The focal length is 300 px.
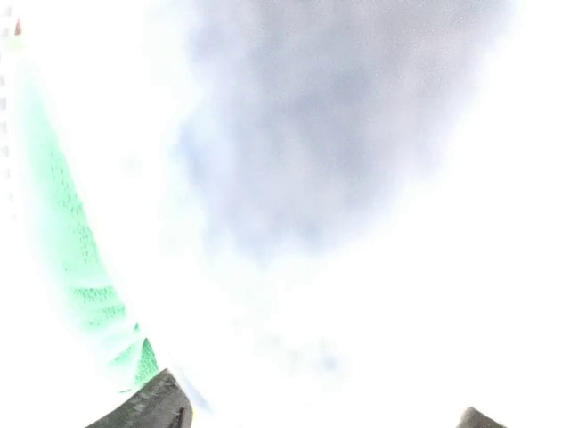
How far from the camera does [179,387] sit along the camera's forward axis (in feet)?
0.270

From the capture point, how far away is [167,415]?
7.2cm

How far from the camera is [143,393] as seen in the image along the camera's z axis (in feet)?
0.219

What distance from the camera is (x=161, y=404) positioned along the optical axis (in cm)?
6.8
